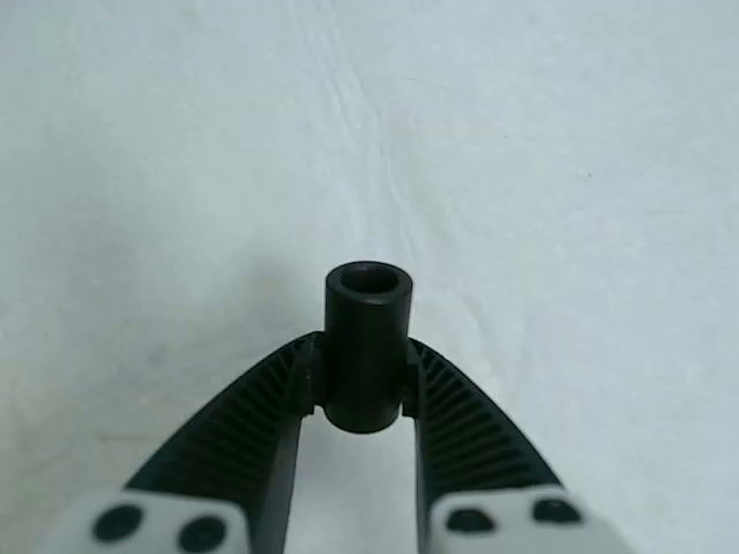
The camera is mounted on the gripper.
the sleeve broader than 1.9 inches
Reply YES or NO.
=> NO.
